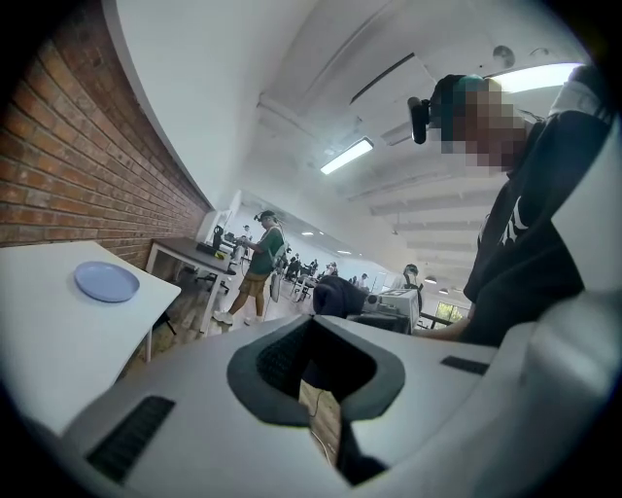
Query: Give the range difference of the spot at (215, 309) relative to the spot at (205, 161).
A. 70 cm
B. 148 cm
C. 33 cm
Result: A. 70 cm
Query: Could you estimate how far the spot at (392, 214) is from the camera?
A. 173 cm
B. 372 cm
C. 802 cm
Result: B. 372 cm
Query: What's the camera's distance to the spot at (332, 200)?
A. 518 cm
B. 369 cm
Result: B. 369 cm
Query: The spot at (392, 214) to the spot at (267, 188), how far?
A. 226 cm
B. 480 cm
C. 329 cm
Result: C. 329 cm
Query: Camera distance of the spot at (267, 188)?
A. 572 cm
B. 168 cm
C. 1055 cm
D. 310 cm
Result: D. 310 cm
